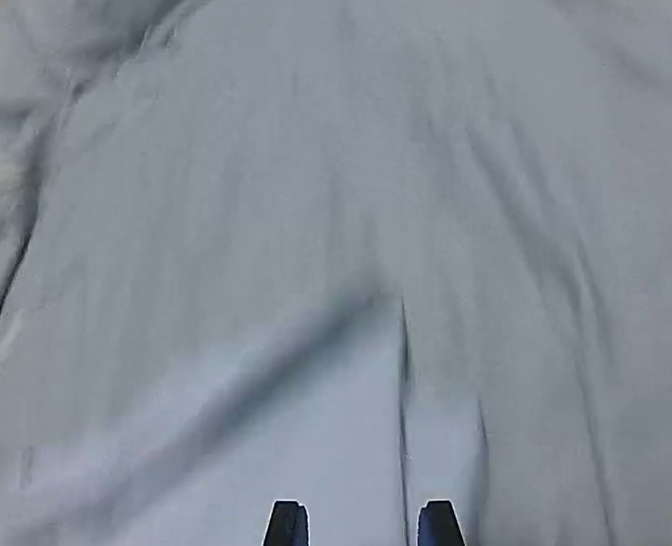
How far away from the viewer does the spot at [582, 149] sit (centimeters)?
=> Estimated at 19.9 centimeters.
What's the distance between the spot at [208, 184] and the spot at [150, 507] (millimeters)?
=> Somewhere around 183 millimeters.
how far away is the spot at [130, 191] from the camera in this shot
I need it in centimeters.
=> The spot at [130, 191] sits about 39.0 centimeters away.
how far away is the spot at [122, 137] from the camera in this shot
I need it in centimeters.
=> Around 45.1 centimeters.
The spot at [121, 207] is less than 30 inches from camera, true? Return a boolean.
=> True
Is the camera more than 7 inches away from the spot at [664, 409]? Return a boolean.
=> False
